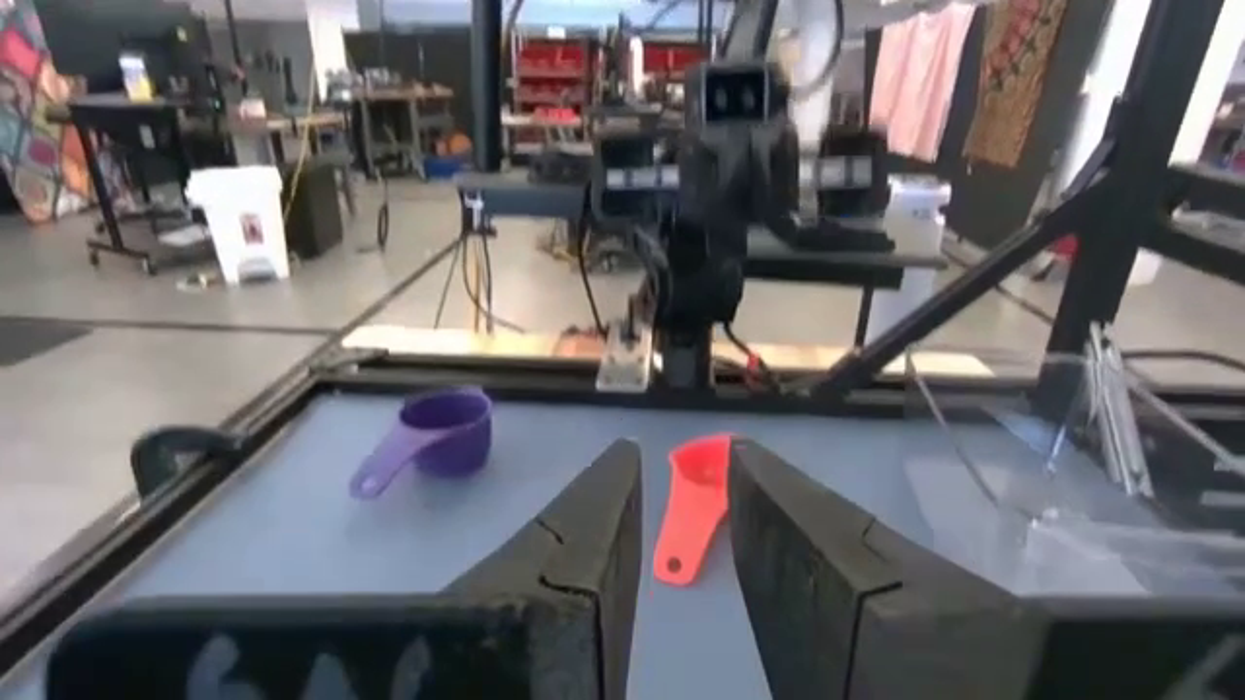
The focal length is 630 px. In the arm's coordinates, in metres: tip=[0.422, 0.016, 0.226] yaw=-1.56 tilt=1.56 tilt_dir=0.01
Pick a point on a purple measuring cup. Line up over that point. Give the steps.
Purple measuring cup: pixel (438, 438)
Spot straight below the gripper: below the image
Offset right in the image ≈ -0.149 m
Offset up in the image ≈ 0.327 m
Image right, in the arm's axes = (cos(yaw), sin(yaw)) = (cos(-1.56), sin(-1.56)) = (0.011, -1.000)
Image up, in the arm's axes = (-sin(yaw), cos(yaw)) = (1.000, 0.011)
Move = offset right × image right + offset up × image up = -0.149 × (0.011, -1.000) + 0.327 × (1.000, 0.011) = (0.325, 0.153) m
Target = tip + move = (0.422, 0.016) + (0.325, 0.153) = (0.747, 0.169) m
Length of the move = √(0.325² + 0.153²) = 0.359 m
Lined up already (within 0.02 m)? 0.359 ≥ 0.02, so no
